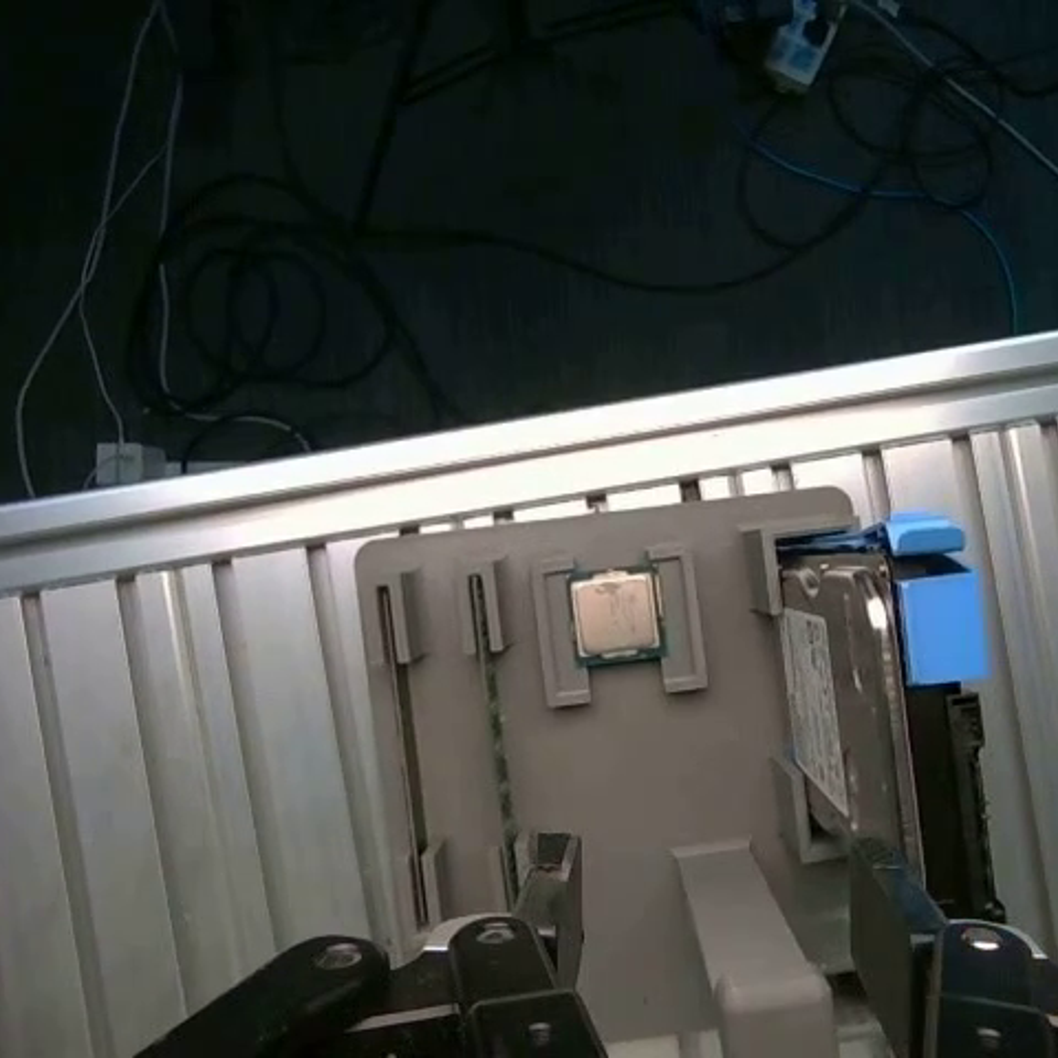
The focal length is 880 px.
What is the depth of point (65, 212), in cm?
117.7
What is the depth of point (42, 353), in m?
1.172
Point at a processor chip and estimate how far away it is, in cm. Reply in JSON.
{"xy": [616, 616], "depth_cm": 34.8}
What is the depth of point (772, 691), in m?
0.359
